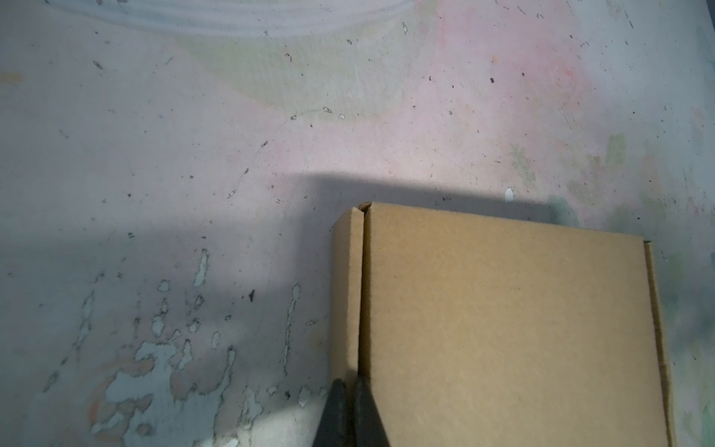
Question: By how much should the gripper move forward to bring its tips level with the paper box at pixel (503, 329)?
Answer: 2.9 centimetres in the pointing direction.

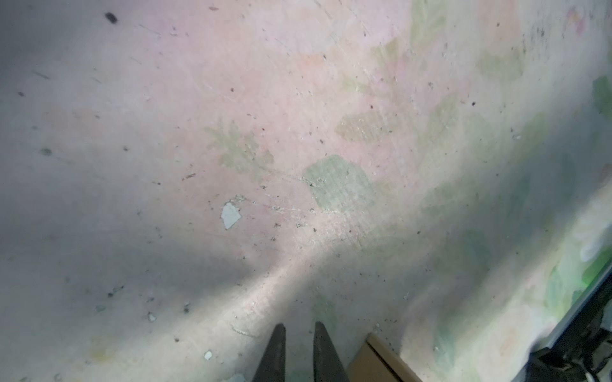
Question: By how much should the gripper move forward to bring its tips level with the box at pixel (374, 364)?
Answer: 1.9 centimetres in the pointing direction.

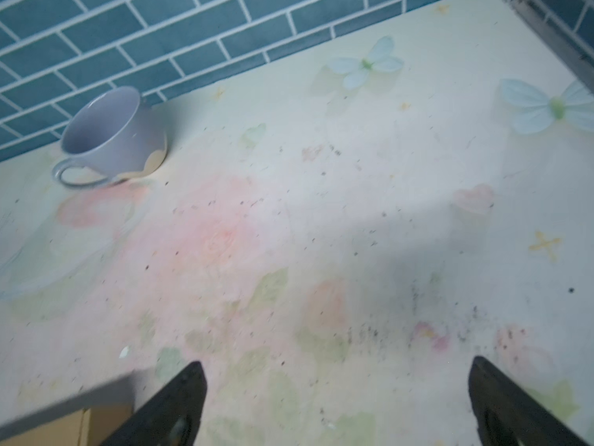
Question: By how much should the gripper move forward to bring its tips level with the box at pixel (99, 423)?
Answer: 6.8 centimetres in the pointing direction.

